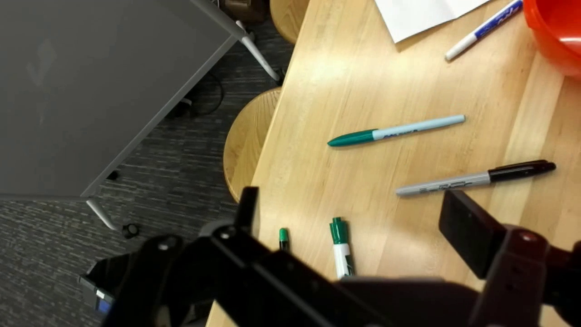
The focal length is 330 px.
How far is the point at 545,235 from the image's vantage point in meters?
0.294

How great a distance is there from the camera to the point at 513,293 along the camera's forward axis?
0.266ft

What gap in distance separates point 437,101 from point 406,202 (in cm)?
11.1

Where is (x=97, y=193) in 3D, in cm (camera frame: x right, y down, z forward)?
(-123.1, 19.1, 212.6)

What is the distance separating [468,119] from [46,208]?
2.786 meters

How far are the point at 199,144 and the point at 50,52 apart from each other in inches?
31.48

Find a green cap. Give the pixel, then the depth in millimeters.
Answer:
(339, 231), 357 millimeters

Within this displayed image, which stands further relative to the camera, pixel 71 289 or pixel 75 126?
pixel 71 289

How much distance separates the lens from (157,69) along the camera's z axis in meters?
1.400

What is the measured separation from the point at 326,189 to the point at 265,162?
0.090 m

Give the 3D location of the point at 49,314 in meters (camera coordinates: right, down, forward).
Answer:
(-1.556, 0.973, 2.151)

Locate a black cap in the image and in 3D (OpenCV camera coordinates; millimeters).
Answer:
(519, 171), at (204, 7, 298)

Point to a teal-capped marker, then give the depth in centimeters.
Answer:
(395, 131), 35.3 centimeters

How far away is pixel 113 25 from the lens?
3.777ft

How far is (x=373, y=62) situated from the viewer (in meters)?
0.388

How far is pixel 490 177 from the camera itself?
12.12 inches

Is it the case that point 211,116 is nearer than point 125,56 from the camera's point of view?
No

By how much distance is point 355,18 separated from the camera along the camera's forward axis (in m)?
0.408

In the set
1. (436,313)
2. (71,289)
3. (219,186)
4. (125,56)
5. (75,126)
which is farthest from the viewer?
(71,289)

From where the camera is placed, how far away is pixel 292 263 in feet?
0.301
